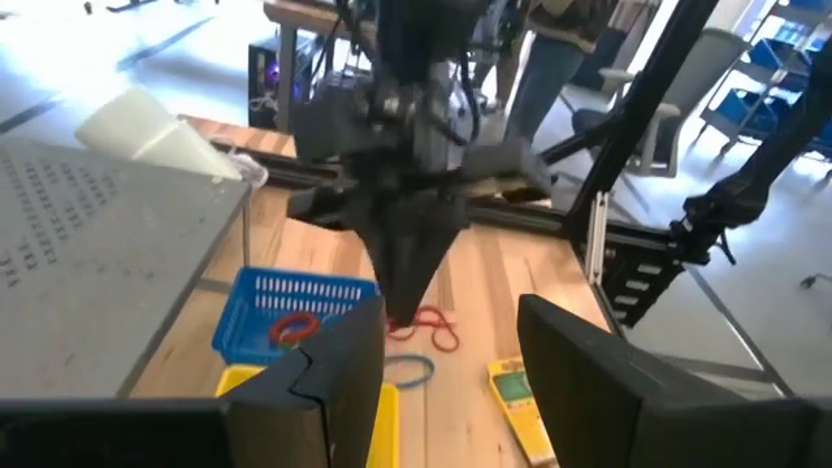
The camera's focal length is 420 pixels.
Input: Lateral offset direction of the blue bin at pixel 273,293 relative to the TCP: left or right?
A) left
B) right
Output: A)
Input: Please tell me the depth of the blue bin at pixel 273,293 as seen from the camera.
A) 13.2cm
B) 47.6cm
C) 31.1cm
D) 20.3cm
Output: B)
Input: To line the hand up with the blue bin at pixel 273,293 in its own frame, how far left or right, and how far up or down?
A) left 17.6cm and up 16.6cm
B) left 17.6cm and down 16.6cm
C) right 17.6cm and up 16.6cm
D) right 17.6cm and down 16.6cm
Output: B)
